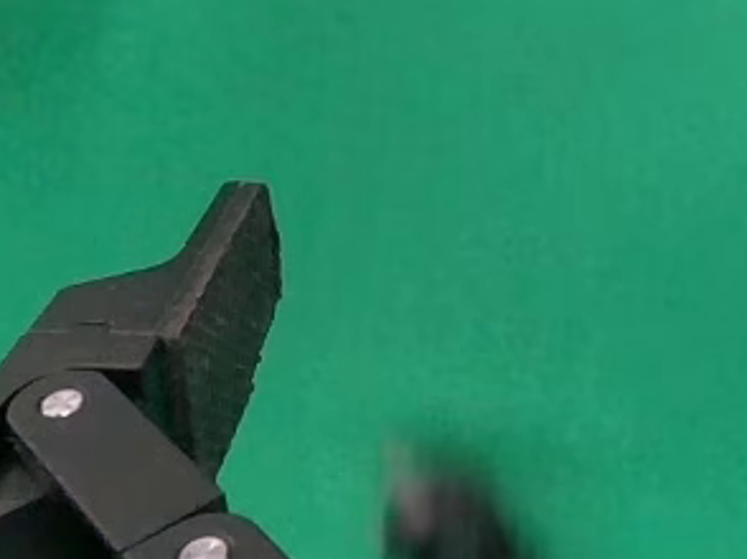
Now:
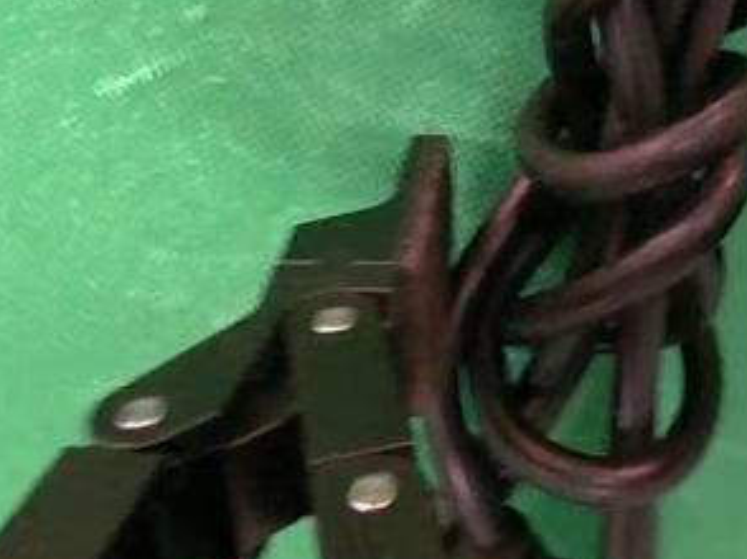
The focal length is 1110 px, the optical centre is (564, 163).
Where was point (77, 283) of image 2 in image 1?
out of view
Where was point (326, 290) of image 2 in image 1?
on the gripper
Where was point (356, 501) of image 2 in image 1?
on the gripper
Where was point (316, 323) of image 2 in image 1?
on the gripper
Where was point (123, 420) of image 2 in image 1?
on the gripper
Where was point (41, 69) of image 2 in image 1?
out of view
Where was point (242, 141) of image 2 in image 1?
out of view
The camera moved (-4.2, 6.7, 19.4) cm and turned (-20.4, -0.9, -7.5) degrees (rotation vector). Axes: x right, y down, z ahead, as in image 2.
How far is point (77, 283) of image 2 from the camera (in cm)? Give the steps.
Same point in image 1: out of view, so can't triangulate
Depth ≈ 18.2 cm
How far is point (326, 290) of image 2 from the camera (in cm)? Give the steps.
Same point in image 1: it moves with the camera, so can't triangulate
Depth ≈ 12.7 cm
